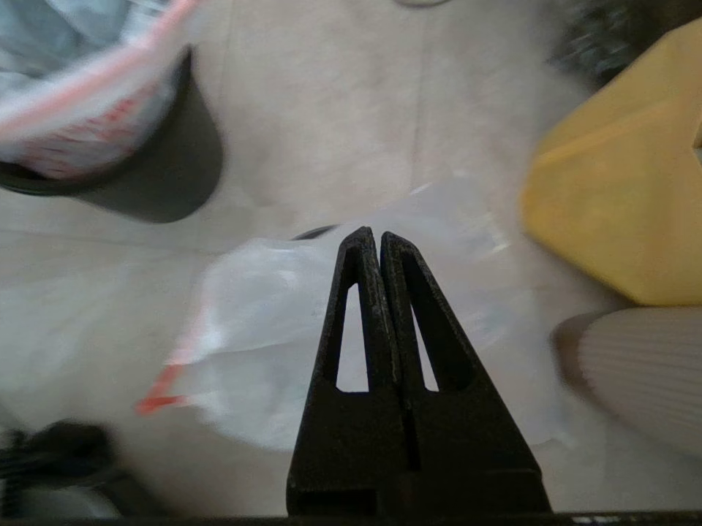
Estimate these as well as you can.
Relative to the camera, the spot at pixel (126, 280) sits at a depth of 26.5 inches.
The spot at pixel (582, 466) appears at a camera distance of 27.9 inches.
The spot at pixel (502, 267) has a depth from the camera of 25.2 inches.
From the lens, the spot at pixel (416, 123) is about 28.2 inches away.
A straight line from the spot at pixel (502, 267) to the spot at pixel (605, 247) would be 5.0 inches long.
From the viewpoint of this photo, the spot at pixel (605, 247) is 23.7 inches away.
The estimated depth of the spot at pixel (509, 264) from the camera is 25.3 inches.
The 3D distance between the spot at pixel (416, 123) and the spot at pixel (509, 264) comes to 10.0 inches.
